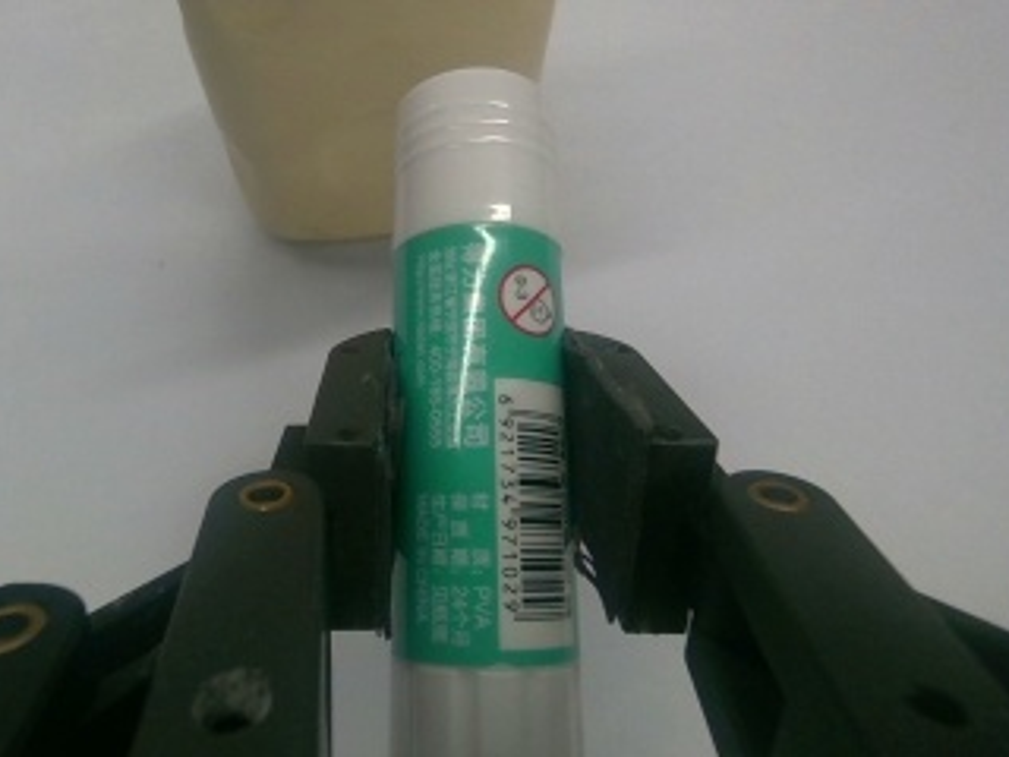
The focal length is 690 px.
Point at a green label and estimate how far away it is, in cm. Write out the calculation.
Position in the image: (484, 591)
Opposite edges: (484, 225), (484, 663)
Size in the image = 663 - 225 = 438 px
True size ≈ 5.9 cm
Depth = focal length * true size / size in the image = 690 * 5.9 / 438 = 9.3 cm
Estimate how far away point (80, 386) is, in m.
0.194
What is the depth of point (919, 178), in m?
0.218
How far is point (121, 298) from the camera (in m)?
0.205
